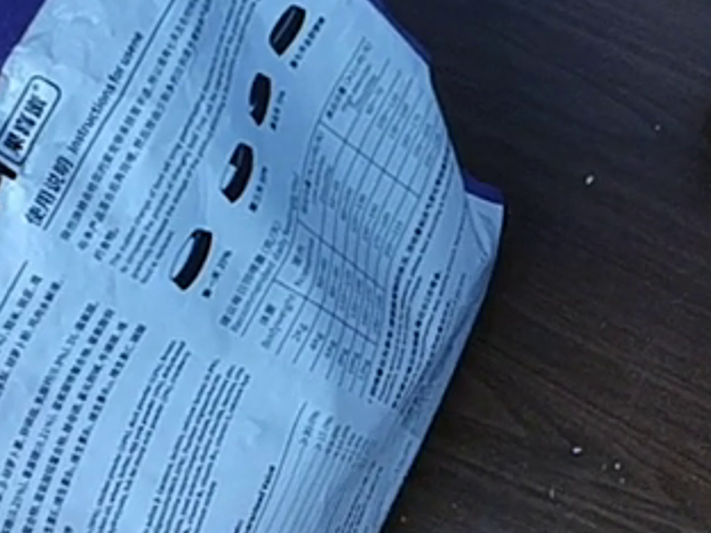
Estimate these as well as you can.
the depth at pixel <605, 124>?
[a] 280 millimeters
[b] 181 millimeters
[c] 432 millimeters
[c]
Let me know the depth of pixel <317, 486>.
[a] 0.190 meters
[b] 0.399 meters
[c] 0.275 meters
[c]
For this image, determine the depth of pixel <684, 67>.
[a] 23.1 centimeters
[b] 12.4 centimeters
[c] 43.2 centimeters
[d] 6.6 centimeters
[c]
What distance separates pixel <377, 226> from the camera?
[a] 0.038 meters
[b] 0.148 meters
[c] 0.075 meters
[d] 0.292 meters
[d]
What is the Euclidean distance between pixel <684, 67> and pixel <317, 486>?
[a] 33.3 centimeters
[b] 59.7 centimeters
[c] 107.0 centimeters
[a]
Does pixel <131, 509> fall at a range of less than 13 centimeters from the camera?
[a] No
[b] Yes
[a]
